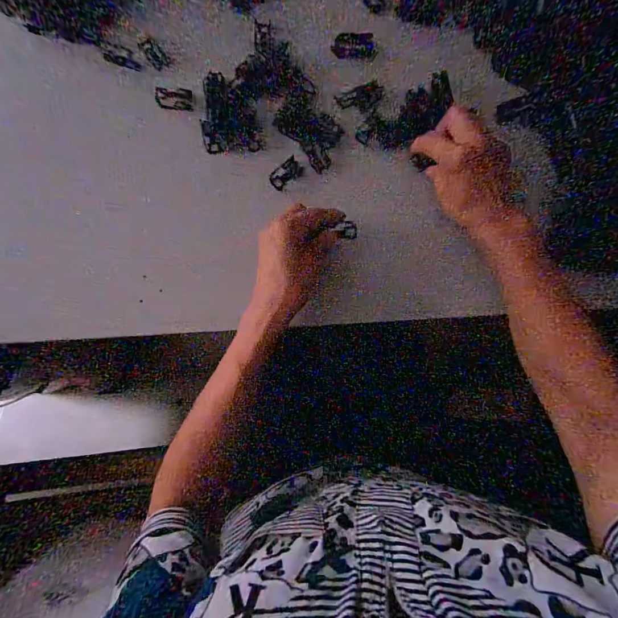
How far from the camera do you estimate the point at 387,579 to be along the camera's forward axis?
21.4 cm

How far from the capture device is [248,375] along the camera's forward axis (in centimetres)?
31.1

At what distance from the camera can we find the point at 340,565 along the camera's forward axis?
22.2 cm

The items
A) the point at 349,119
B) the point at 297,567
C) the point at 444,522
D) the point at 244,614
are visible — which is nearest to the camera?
the point at 244,614

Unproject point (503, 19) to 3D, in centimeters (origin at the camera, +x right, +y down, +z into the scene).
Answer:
(20.6, -30.7, 35.4)

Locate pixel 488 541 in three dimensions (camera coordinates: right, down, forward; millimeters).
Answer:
(118, 153, 220)

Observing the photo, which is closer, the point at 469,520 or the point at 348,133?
the point at 469,520

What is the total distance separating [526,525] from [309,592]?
0.17 meters

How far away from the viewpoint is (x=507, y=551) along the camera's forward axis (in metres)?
0.21

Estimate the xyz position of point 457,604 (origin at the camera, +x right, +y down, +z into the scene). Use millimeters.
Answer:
(85, 169, 191)

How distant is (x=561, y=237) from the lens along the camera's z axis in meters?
0.34

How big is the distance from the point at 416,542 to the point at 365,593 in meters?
0.05

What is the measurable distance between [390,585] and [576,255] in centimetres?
32.8

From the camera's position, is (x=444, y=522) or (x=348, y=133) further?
(x=348, y=133)

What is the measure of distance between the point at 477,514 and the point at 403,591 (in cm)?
8.0

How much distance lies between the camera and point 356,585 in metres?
0.21

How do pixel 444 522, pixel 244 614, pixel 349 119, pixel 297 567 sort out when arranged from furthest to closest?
pixel 349 119, pixel 444 522, pixel 297 567, pixel 244 614

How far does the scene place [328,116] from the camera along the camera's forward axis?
1.311ft

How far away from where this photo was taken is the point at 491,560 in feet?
0.69

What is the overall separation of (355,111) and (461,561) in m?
0.44

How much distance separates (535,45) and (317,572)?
1.675 ft

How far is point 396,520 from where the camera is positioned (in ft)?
0.81

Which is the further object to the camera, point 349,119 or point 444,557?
point 349,119
